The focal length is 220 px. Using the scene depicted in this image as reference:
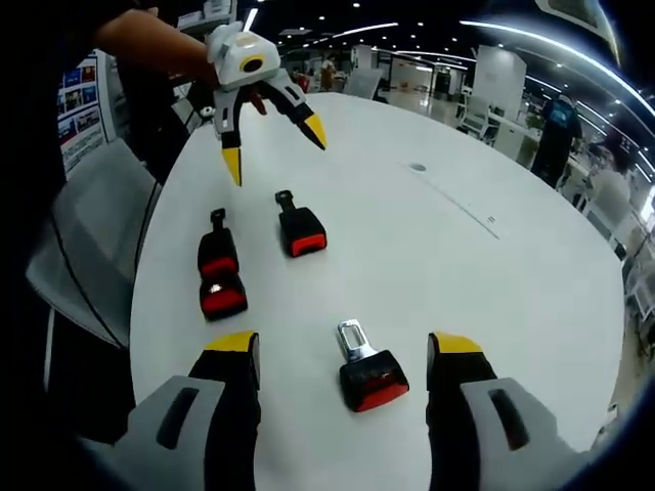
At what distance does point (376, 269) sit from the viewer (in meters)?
0.276

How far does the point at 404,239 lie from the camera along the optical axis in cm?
31.5

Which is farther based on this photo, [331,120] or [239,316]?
[331,120]

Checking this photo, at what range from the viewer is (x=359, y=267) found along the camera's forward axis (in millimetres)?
278

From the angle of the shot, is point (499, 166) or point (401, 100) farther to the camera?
point (401, 100)

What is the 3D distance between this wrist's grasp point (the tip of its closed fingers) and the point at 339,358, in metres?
0.089

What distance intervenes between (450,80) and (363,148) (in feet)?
19.396

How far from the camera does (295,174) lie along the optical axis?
45.6cm

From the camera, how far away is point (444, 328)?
213 mm

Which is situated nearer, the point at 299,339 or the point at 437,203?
the point at 299,339

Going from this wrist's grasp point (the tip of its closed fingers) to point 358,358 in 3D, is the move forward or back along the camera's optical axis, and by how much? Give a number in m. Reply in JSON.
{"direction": "forward", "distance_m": 0.063}

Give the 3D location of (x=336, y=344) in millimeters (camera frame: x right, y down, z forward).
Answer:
(2, 106, 205)

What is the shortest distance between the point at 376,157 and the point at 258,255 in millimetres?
404

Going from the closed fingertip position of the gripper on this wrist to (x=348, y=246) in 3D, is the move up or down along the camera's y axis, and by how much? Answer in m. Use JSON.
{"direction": "up", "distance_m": 0.054}

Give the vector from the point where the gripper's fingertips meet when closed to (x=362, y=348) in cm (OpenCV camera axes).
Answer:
(2.5, 4.6, 7.2)

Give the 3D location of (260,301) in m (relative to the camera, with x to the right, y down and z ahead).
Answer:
(-0.087, 0.071, 0.238)

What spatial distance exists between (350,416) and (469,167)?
68.8cm

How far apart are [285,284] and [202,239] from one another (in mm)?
141

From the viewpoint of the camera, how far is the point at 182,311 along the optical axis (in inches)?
8.53

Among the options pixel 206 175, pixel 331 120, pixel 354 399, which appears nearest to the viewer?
pixel 354 399

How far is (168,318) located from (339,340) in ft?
0.722

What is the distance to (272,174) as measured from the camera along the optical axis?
0.458 metres

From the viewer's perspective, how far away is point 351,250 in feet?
0.981

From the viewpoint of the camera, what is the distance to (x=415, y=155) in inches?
21.95

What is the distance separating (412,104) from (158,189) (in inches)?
198.82

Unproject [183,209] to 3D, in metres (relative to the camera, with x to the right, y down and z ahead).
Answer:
(-0.316, -0.066, 0.372)

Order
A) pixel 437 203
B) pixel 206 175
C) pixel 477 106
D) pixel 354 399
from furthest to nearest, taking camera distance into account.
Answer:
pixel 477 106, pixel 206 175, pixel 437 203, pixel 354 399
